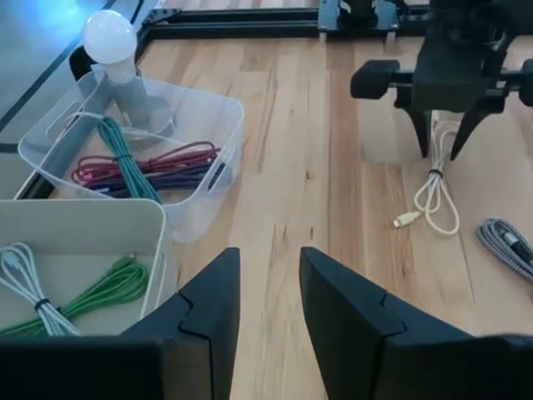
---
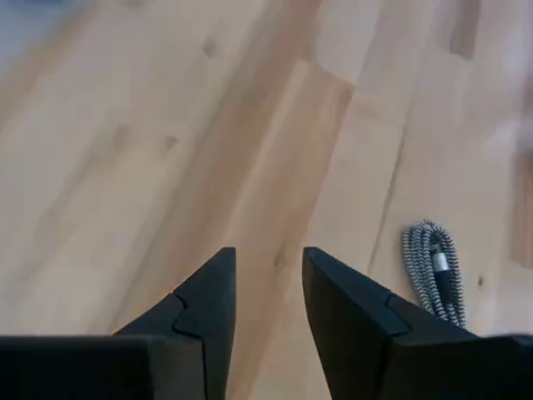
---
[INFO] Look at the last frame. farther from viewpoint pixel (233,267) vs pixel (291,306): pixel (291,306)
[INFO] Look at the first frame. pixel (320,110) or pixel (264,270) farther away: pixel (320,110)
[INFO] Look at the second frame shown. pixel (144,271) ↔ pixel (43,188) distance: 6.8 cm
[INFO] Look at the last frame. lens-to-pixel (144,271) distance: 18.0 cm
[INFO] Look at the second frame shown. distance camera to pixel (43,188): 17.7 cm
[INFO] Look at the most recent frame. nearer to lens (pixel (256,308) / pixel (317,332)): pixel (317,332)
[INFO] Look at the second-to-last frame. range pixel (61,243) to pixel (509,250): 40.9 cm
